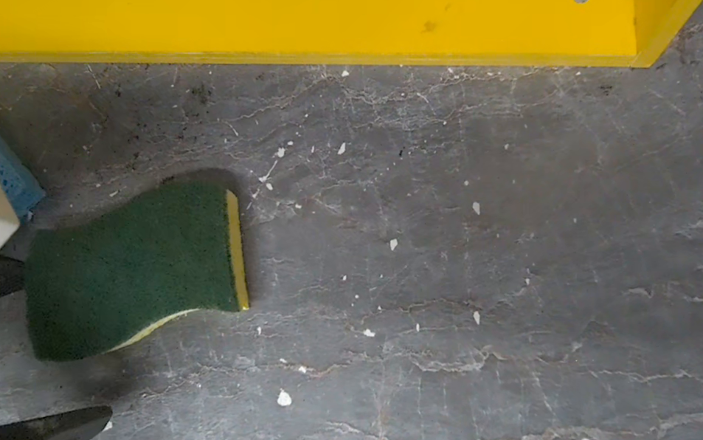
What's the camera's distance to the spot at (634,213) in cm? A rough figure will do.
=> 26 cm
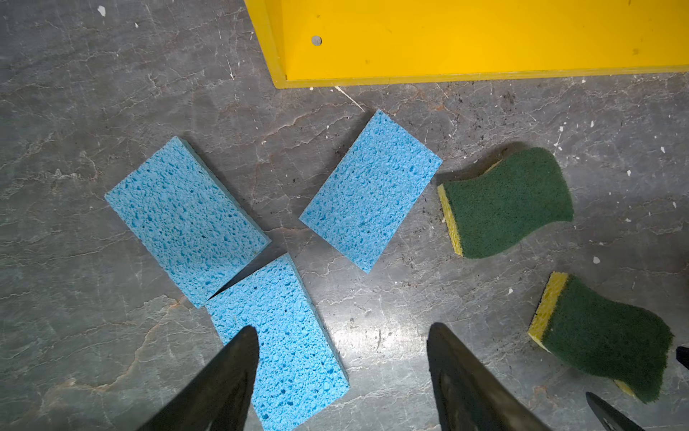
What's the camera's distance to the spot at (601,293) in cm? A rough figure will do.
=> 24 cm
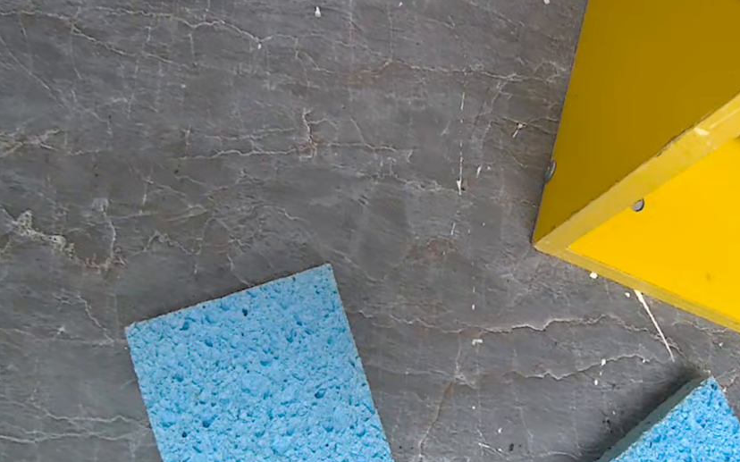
What's the camera's distance to the spot at (693,106) in cm? A rough figure will do.
=> 17 cm
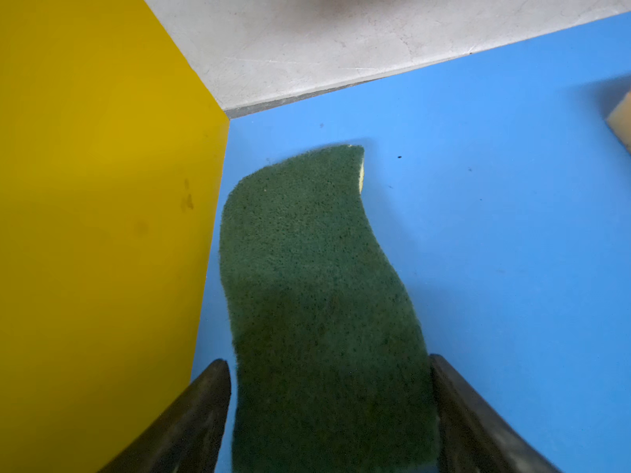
What's the camera's distance to the spot at (487,301) in cm? A rough figure will do.
=> 10 cm
